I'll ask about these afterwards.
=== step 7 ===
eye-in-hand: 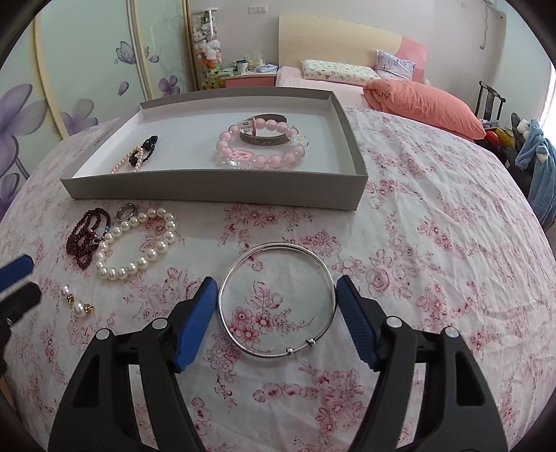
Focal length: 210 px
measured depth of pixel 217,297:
11.7 cm
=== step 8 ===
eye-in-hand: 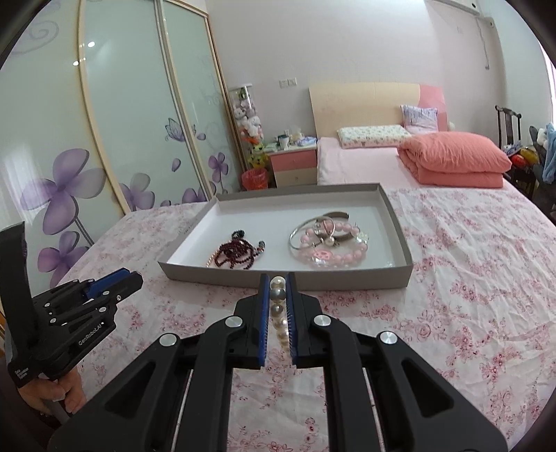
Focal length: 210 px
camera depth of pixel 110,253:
39.6 cm
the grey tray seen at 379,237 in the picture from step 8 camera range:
27.5 cm
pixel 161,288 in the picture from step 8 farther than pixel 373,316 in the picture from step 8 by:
9.4 cm
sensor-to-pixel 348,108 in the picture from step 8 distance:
180.7 cm
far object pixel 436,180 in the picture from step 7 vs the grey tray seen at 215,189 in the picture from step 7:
pixel 436,180 in the picture from step 7
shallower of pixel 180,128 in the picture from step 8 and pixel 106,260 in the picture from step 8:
pixel 106,260 in the picture from step 8
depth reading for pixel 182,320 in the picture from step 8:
22.3 cm
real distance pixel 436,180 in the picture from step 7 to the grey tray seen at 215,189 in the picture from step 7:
22.9 cm
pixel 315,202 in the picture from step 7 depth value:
15.3 cm
